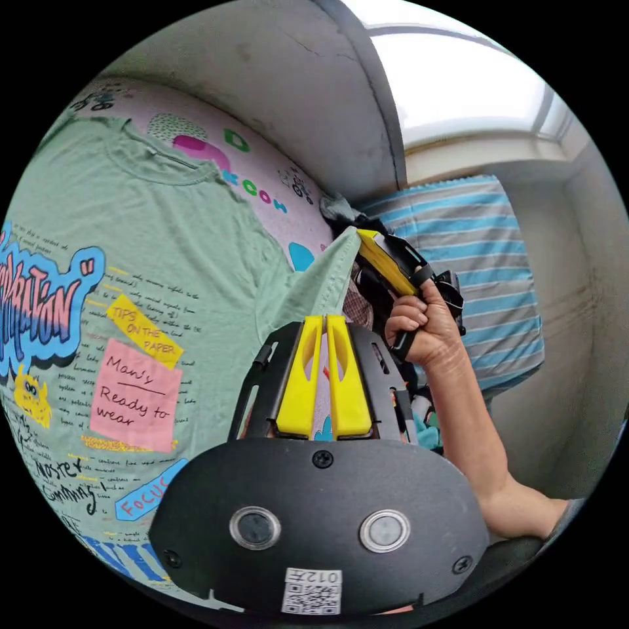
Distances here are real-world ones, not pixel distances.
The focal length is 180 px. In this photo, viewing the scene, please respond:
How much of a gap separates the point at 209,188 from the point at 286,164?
482mm

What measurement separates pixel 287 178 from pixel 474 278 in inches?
37.70

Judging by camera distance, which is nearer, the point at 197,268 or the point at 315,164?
the point at 197,268

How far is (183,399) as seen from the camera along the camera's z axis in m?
0.150

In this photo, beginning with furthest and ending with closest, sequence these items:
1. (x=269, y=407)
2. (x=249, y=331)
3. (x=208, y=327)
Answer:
(x=249, y=331) > (x=208, y=327) > (x=269, y=407)

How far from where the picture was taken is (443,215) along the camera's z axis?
0.739m

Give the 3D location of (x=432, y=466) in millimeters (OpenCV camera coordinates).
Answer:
(37, 47, 41)

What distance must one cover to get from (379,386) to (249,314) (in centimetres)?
22.7

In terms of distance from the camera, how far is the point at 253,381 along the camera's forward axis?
78 mm

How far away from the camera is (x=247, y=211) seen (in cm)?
30.3

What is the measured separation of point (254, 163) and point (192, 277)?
397 millimetres

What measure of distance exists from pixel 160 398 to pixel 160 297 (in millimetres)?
102

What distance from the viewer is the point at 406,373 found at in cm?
84.4

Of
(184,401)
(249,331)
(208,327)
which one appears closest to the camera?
(184,401)

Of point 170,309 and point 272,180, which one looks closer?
point 170,309

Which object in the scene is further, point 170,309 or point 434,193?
point 434,193

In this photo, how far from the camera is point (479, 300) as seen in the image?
0.714 meters

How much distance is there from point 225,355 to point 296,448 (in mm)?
193

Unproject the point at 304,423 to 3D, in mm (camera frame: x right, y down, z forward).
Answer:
(-4, 39, 63)

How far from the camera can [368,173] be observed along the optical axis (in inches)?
29.42

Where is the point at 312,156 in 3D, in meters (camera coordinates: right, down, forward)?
(-0.012, -0.681, 0.594)

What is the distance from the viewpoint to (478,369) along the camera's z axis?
73.4 centimetres

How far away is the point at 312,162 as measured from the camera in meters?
0.626
